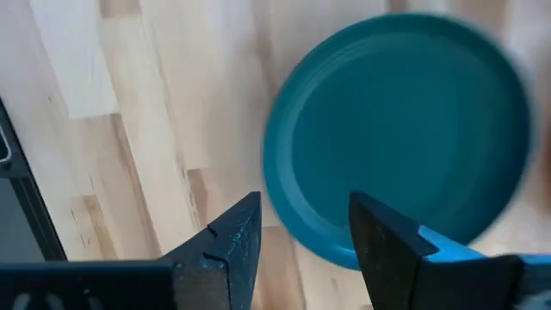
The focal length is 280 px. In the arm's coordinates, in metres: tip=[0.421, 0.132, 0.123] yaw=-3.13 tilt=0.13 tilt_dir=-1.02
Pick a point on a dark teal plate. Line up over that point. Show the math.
Dark teal plate: pixel (399, 123)
Going straight down, the gripper lands at: (303, 142)
Gap right in the image ≈ 0.074 m
Gap up in the image ≈ 0.015 m
Image right, in the arm's axes = (cos(yaw), sin(yaw)) = (cos(-3.13), sin(-3.13)) = (-1.000, -0.012)
Image up, in the arm's axes = (-sin(yaw), cos(yaw)) = (0.012, -1.000)
Move = gap right × image right + gap up × image up = 0.074 × (-1.000, -0.012) + 0.015 × (0.012, -1.000) = (-0.074, -0.016) m
New position = tip + move = (0.421, 0.132) + (-0.074, -0.016) = (0.347, 0.116) m
Distance to move = √((-0.074)² + (-0.016)²) = 0.076 m
Lined up before moving (within 0.02 m)? 0.076 ≥ 0.02, so no
